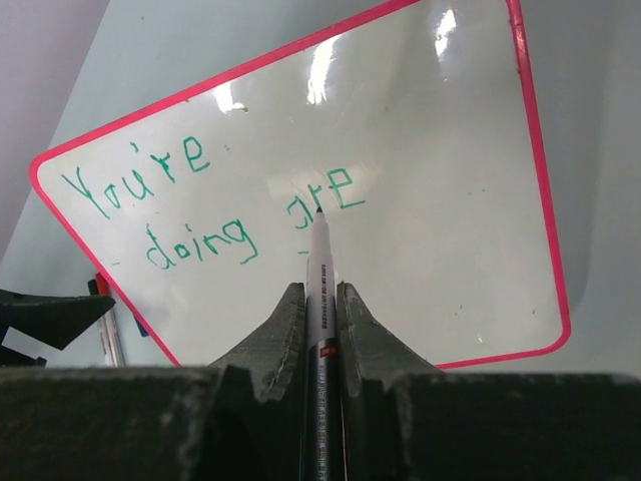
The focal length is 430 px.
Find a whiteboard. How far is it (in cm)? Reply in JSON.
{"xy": [373, 124], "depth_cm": 26.3}
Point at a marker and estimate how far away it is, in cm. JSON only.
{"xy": [323, 423], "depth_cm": 9.2}
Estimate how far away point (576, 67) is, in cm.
39.7
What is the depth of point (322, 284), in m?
0.134
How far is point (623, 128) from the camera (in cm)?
37.0
